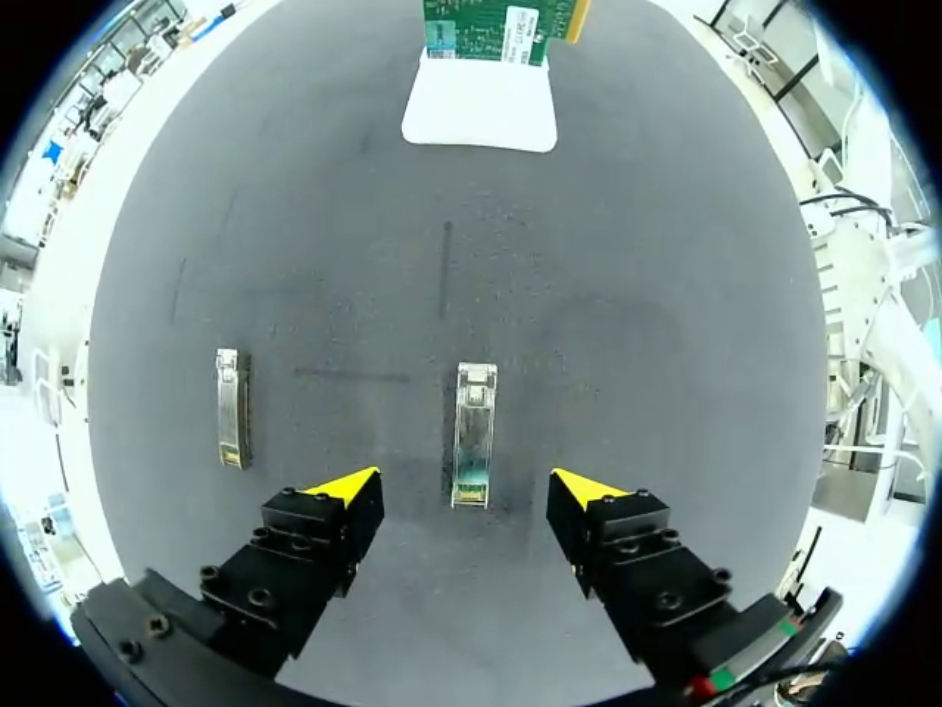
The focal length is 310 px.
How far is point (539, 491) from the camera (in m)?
0.118
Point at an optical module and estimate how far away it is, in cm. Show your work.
Pixel: (473, 427)
Endpoints: (453, 434), (493, 436)
Apparent span = √((493 - 453)² + (436 - 434)²) = 40 px
Physical span ≈ 1.5 cm
Distance from the camera = focal length · physical span / apparent span = 310 · 1.5 / 40 = 11.6 cm
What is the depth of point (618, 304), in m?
0.126
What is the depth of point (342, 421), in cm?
11.8
